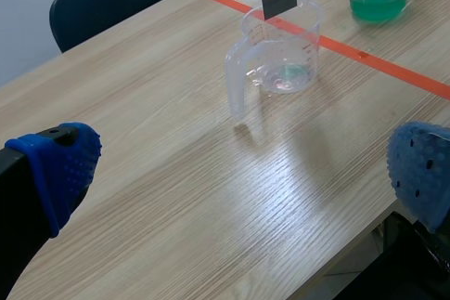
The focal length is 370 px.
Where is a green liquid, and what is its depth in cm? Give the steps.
Location: (378, 1)
Endpoints: (350, 1), (406, 1)
Span in pixels = 406 - 350 = 56 px
True span ≈ 7.3 cm
Distance from the camera = focal length × true span / span in pixels = 370 × 7.3 / 56 = 48.2 cm
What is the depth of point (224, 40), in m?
0.57
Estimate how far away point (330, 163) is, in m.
0.36
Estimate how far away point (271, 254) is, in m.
0.31
